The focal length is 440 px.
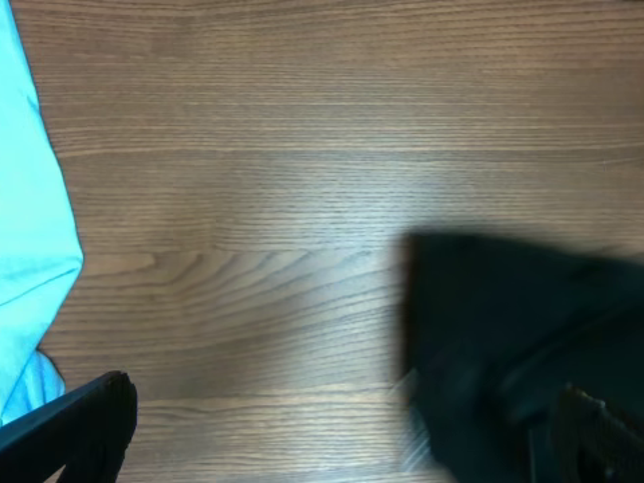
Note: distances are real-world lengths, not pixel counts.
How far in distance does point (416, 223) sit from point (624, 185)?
0.225 meters

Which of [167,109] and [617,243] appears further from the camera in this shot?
[617,243]

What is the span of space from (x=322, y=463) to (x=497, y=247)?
254 millimetres

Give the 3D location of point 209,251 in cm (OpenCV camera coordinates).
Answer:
(-9.6, 0.9, 38.3)

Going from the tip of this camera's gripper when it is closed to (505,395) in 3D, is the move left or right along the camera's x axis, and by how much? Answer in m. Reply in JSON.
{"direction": "right", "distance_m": 0.151}

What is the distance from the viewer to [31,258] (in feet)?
1.195

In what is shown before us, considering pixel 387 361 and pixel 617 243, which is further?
pixel 617 243

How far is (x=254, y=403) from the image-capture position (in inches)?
14.92

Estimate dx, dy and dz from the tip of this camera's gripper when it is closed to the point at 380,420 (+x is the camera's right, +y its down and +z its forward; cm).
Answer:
(4.8, 12.7, 29.3)

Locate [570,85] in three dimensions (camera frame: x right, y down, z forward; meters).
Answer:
(0.252, -0.158, 0.425)

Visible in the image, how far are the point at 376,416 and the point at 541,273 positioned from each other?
202mm

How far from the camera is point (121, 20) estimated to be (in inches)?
15.24

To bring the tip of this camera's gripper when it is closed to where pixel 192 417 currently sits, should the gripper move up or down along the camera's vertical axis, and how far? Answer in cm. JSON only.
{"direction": "down", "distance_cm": 11.5}

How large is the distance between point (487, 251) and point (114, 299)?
33.4 centimetres

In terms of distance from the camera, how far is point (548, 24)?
0.426 metres

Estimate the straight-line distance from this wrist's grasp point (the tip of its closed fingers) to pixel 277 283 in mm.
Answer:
295

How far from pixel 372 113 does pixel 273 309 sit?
200mm

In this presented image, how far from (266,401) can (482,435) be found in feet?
0.636

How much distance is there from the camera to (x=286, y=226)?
39.0cm

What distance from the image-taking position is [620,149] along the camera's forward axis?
0.426 m

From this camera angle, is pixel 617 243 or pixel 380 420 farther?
pixel 617 243

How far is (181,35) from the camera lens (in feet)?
1.284

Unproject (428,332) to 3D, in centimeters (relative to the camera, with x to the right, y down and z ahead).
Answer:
(9.9, 8.3, 39.6)

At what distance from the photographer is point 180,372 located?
1.230ft

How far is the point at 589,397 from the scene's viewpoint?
0.261ft
